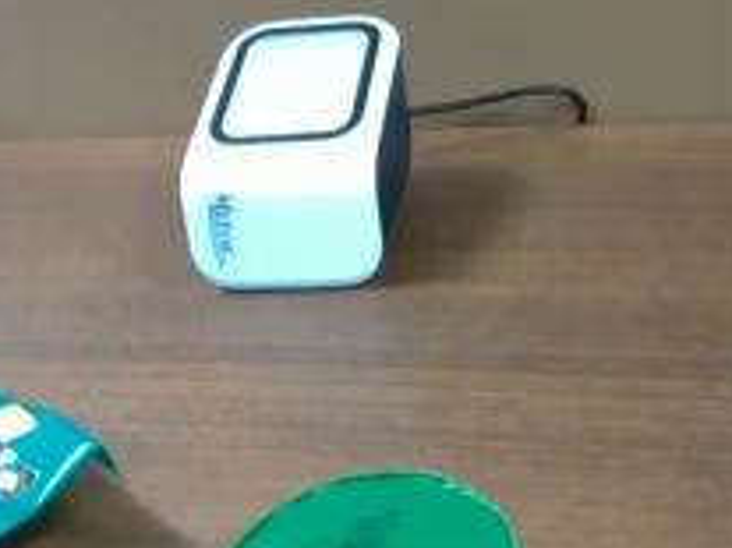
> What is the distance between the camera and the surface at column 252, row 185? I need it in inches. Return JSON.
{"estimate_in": 19.9}
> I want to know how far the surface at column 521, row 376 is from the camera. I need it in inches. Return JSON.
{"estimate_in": 17.3}
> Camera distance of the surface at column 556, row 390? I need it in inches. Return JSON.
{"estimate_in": 16.8}
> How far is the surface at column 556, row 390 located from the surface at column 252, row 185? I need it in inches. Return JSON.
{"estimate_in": 6.5}
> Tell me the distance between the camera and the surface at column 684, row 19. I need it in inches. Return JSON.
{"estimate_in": 22.8}
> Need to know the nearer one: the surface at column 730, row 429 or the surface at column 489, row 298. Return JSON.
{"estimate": "surface at column 730, row 429"}
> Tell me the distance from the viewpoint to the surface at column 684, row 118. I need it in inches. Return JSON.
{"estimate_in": 24.1}
